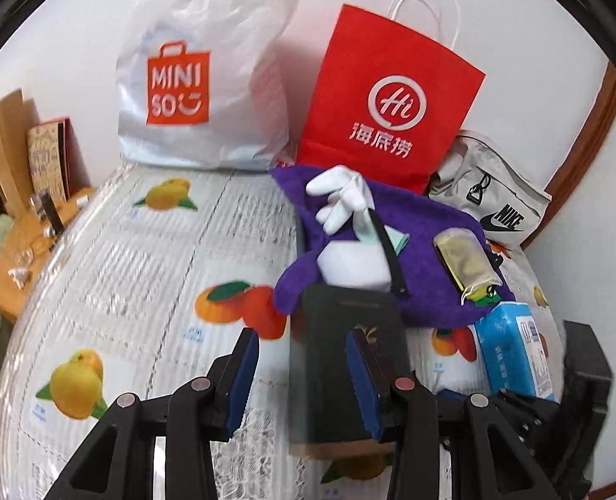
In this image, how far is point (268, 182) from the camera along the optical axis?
35.2cm

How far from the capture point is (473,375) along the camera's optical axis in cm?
23.5

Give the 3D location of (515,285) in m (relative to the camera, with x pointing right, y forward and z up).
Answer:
(0.424, 0.395, -0.062)

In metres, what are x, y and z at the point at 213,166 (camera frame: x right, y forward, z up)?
(-0.127, 0.320, 0.115)

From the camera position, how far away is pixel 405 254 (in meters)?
0.327

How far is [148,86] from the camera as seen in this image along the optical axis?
0.701 feet

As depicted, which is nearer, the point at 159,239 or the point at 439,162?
the point at 159,239

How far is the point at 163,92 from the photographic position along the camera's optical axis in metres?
0.219

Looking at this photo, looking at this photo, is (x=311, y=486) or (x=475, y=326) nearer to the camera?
(x=311, y=486)

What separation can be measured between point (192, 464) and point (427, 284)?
32.0 cm

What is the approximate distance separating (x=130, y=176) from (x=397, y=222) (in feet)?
1.299

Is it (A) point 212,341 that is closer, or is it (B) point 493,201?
(A) point 212,341

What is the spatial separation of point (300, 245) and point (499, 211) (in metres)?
0.417

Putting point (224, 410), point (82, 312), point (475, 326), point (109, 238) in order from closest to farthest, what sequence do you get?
point (224, 410)
point (82, 312)
point (109, 238)
point (475, 326)

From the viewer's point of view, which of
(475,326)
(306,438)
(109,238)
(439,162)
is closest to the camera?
(306,438)

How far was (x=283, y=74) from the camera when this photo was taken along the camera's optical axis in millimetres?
368

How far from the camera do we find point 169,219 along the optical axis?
0.855ft

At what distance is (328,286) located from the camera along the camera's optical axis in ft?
0.604

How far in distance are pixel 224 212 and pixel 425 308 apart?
244mm

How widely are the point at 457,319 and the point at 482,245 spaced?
0.624ft

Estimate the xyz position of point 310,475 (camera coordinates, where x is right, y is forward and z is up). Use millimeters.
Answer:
(3, 138, -168)

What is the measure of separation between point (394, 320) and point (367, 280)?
0.052m

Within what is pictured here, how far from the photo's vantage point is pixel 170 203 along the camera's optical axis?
276mm
